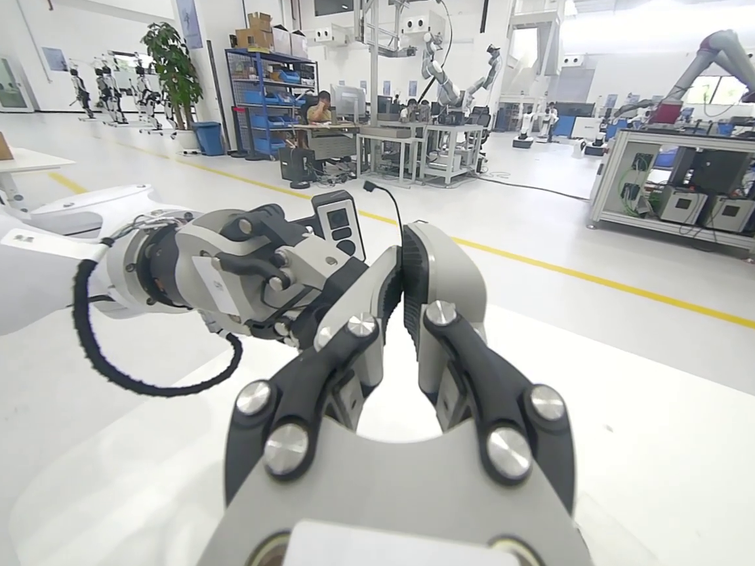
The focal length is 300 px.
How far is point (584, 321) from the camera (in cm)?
162.7
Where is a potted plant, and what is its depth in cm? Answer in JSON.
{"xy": [166, 48], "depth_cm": 414.3}
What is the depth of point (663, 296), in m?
1.867
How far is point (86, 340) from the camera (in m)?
0.146
